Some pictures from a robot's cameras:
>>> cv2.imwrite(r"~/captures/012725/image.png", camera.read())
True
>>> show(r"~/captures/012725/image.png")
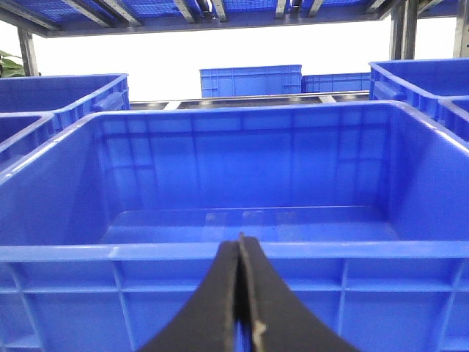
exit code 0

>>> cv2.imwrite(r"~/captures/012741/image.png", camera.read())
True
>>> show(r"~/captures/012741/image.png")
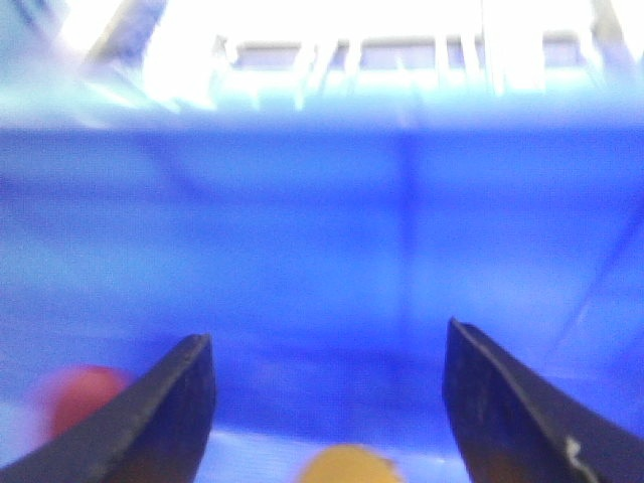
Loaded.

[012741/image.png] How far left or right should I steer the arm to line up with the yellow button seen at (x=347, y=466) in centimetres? It comes to 0.7 cm to the right.
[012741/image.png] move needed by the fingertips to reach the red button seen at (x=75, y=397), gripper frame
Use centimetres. 9.6 cm to the left, 5.7 cm down and 6.0 cm forward from the fingertips.
